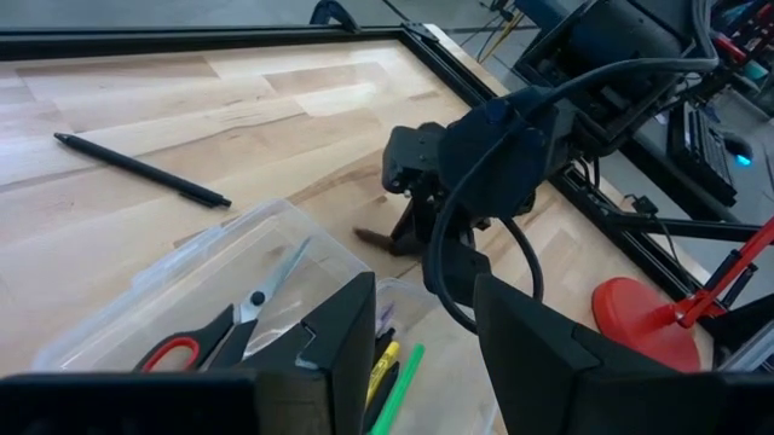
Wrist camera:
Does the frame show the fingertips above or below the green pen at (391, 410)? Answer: In the frame, the fingertips are above the green pen at (391, 410).
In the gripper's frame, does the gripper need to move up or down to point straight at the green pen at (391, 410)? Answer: It's down in the gripper's frame.
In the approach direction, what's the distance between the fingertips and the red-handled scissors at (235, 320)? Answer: 15.6 cm ahead.
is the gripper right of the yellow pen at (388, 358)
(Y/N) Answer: Y
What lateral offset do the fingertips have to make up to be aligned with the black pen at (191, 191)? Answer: My estimate is 18.7 cm to the left.
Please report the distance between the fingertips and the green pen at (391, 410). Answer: Looks like 23.1 cm.
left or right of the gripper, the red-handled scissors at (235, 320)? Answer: left
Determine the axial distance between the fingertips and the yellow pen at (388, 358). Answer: That'd be 16.4 cm.
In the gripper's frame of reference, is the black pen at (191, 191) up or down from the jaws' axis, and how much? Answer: It's 3.7 cm down in the gripper's frame.
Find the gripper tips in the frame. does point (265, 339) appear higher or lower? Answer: In the frame, point (265, 339) appears lower than the gripper tips.
